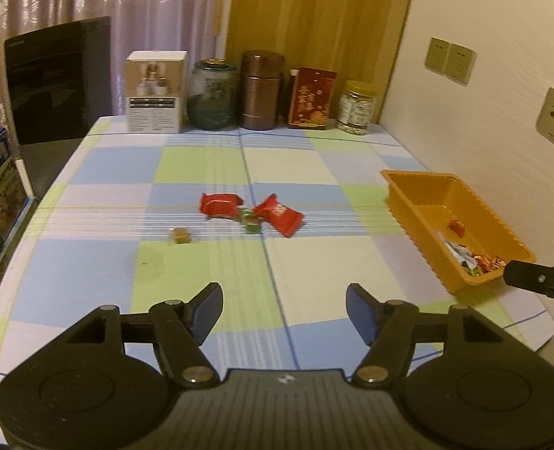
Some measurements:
> what depth is the spot at (382, 279) at
Report lengths in centimetres.
About 39.6 cm.
> Is the spot at (438, 140) set back farther from the camera than the spot at (496, 135)? Reply YES or NO.
YES.
> Camera-to-spot at (374, 156) range? Report lengths in centimetres.
About 70.3 cm.
> Is the spot at (189, 142) farther from the camera than the spot at (64, 232), or is it the other way around?
The spot at (189, 142).
> Where along the depth axis is the spot at (88, 223), counting from the camera? Report lengths in centimetres.
About 39.3 cm.
